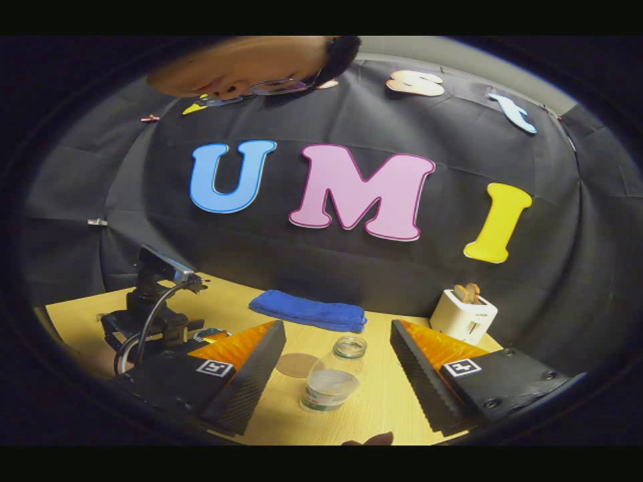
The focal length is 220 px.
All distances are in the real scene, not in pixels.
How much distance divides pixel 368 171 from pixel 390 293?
492mm

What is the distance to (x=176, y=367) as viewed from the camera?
0.07 m

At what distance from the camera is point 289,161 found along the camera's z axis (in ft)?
2.38

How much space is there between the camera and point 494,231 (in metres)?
0.61

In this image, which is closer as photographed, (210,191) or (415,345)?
(415,345)

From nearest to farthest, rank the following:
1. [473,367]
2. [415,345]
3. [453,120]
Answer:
[473,367] < [415,345] < [453,120]

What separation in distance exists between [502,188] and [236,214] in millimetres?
987

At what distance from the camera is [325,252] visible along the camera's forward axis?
0.78m

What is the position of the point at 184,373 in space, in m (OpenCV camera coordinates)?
(-0.059, 0.060, 0.061)

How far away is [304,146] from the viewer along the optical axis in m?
0.70

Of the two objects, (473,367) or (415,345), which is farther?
(415,345)

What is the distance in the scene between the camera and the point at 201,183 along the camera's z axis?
73.9cm

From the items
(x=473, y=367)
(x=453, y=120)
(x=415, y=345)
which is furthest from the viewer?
(x=453, y=120)

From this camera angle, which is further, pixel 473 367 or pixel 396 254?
pixel 396 254

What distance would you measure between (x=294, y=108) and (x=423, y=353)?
861 mm

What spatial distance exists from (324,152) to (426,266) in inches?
22.22

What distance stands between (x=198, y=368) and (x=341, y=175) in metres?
0.70

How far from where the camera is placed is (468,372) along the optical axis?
5.9 centimetres

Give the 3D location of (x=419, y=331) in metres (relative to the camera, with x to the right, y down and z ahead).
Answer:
(0.060, 0.062, 0.115)

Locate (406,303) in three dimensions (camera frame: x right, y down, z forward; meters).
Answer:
(0.323, 0.262, 0.757)

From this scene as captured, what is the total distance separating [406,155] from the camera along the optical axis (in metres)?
0.63

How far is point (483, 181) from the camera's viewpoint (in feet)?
1.92

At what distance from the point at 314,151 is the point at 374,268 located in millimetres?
499
